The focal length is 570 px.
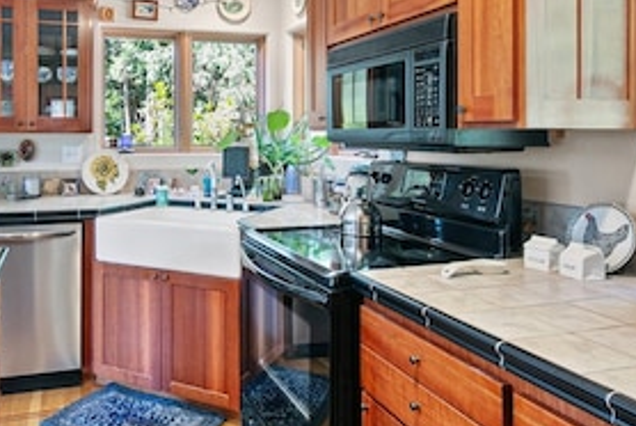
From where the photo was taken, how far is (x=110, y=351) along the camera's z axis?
115 inches

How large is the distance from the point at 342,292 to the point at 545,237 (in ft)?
2.38

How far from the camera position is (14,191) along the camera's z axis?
320 centimetres

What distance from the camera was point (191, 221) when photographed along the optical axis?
2961mm

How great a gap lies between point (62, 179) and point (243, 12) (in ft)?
5.36

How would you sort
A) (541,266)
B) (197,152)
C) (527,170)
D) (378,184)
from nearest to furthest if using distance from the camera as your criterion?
(541,266)
(527,170)
(378,184)
(197,152)

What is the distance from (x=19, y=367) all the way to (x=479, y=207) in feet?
7.68

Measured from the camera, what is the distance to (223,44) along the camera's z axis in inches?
149

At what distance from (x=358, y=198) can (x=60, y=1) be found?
2.11 m

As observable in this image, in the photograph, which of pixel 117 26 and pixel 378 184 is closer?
pixel 378 184

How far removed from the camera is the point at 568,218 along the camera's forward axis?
6.34ft

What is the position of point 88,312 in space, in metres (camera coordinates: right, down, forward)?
(-1.23, 0.51, 2.96)

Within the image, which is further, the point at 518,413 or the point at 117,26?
the point at 117,26

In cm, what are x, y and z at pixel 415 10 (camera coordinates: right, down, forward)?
(30, -67, 186)

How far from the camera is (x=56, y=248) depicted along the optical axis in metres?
2.80

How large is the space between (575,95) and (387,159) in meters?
1.21

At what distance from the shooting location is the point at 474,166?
2.09m

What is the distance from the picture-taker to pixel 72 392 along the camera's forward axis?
290cm

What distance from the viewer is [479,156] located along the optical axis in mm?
2275

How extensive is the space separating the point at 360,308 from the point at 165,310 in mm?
1382

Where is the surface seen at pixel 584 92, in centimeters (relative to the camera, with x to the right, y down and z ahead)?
(69, -33, 163)

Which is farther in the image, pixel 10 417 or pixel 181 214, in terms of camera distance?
pixel 181 214

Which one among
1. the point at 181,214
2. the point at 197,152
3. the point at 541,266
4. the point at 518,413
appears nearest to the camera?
the point at 518,413
